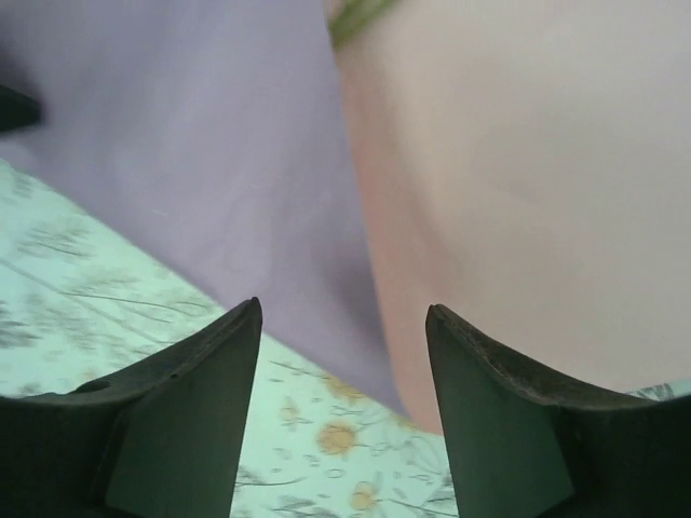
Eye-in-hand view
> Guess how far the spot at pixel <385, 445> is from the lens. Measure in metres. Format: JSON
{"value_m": 0.231}
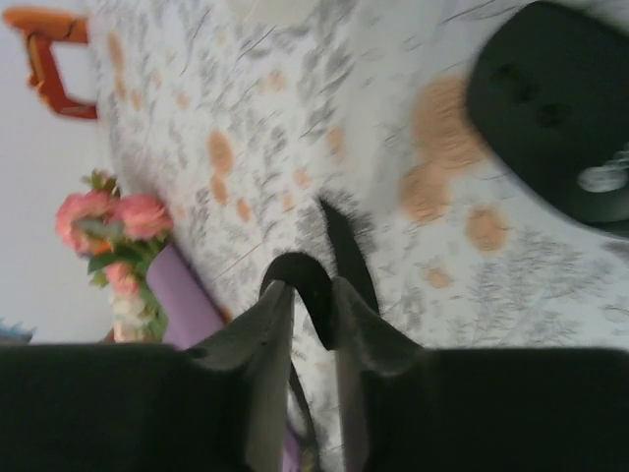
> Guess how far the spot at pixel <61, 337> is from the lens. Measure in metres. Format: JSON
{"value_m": 0.830}
